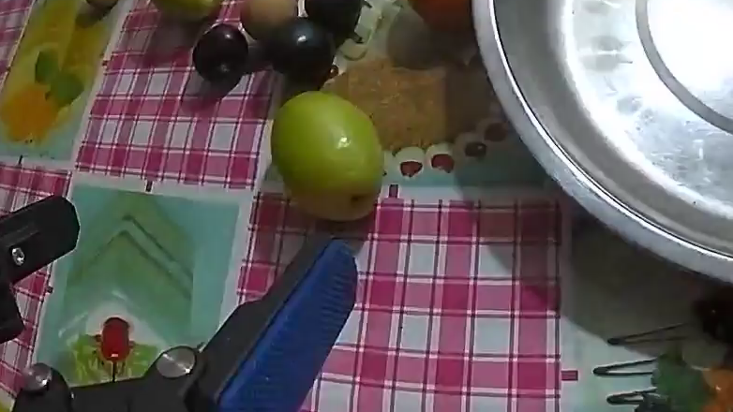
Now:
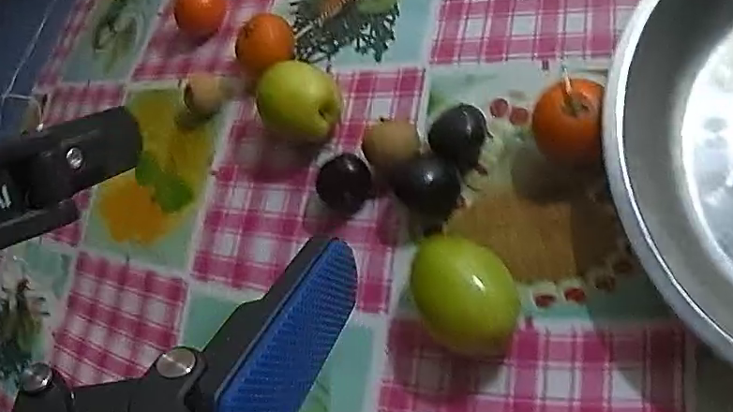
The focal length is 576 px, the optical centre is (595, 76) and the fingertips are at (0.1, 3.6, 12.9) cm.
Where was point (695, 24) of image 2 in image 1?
out of view
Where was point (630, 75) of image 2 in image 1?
out of view
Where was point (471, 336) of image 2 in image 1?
[327, 191]
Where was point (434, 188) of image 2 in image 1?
[306, 51]
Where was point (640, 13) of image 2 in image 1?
out of view
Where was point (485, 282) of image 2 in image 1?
[347, 136]
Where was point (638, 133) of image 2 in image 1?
out of view
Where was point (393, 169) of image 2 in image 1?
[268, 34]
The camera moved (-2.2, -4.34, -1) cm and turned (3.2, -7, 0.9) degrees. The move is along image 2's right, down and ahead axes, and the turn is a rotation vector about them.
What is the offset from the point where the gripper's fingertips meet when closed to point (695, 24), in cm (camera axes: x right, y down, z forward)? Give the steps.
Same point in image 1: out of view, so can't triangulate
Depth by eye: about 26.2 cm
Right of the camera = (x - centre x) * depth / focal length = (695 - 595) * 26.2 / 576 = 4.5 cm
Down from the camera = (y - centre y) * depth / focal length = (24 - 76) * 26.2 / 576 = -2.4 cm
From the fingertips = (right, down, depth) - fingertips = (4.5, -2.4, 26.2) - (0.1, 3.6, 12.9) = (4.4, -6.0, 13.3) cm
Between the fingers? no
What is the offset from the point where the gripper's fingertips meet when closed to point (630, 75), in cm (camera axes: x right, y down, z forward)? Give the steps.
Same point in image 1: out of view, so can't triangulate
Depth by eye: about 23.3 cm
Right of the camera = (x - centre x) * depth / focal length = (630 - 595) * 23.3 / 576 = 1.4 cm
Down from the camera = (y - centre y) * depth / focal length = (75 - 76) * 23.3 / 576 = 0.0 cm
From the fingertips = (right, down, depth) - fingertips = (1.4, 0.0, 23.3) - (0.1, 3.6, 12.9) = (1.3, -3.6, 10.4) cm
Between the fingers? no
